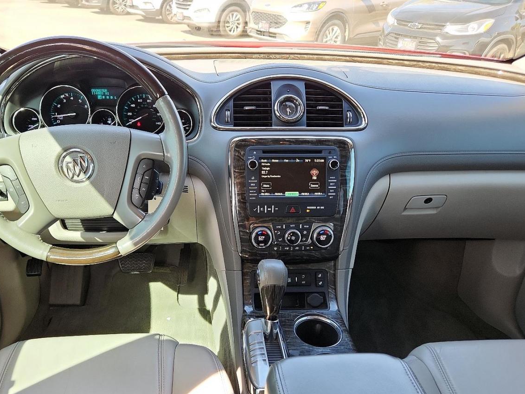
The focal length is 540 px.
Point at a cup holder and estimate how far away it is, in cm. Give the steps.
Position in the image: (317, 331)
Edges: (294, 325), (341, 337)
Size in pixels = √((341 − 294)² + (337 − 325)²) = 49 px
True size ≈ 9.4 cm
Distance = focal length × true size / size in pixels = 540 × 9.4 / 49 = 103.6 cm
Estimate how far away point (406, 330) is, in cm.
138.1
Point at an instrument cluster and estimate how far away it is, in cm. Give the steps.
Position in the image: (90, 100)
Edges: (6, 95), (197, 106)
Size in pixels = √((197 − 6)² + (106 − 95)²) = 191 px
True size ≈ 36.5 cm
Distance = focal length × true size / size in pixels = 540 × 36.5 / 191 = 103.2 cm
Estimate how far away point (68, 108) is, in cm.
104.2
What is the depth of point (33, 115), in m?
1.042
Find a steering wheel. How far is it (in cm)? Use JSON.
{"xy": [71, 161], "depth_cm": 87.1}
